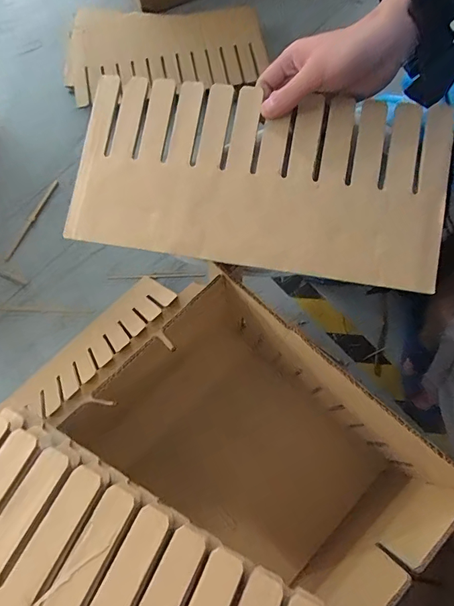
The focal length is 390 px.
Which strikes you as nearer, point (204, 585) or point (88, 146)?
point (204, 585)

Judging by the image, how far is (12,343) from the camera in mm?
661

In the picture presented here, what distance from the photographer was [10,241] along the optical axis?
0.71 metres

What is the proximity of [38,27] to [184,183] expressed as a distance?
777mm

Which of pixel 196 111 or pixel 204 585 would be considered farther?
pixel 196 111

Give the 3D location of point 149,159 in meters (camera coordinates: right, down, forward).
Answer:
(-0.076, -0.141, 0.384)

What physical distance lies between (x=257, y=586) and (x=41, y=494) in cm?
16.6

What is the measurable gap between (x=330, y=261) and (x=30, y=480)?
29.8 cm

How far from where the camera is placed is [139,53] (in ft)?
2.51

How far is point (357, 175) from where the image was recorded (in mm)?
357

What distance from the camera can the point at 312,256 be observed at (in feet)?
1.15

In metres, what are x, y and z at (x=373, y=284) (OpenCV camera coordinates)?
(0.128, -0.017, 0.345)

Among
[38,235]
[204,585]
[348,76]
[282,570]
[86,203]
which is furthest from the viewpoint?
[38,235]

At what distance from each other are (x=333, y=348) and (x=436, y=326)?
0.547 feet

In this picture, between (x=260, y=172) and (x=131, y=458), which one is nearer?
(x=260, y=172)

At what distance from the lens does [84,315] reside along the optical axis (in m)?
0.67

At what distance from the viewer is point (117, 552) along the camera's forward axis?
273 millimetres

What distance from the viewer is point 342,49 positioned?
32.9 centimetres

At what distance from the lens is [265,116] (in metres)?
0.37

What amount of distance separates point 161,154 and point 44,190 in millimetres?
458

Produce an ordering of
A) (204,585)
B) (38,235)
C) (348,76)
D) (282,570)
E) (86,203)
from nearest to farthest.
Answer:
(204,585) < (348,76) < (86,203) < (282,570) < (38,235)

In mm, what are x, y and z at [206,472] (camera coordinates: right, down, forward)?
(-27, 220, 512)
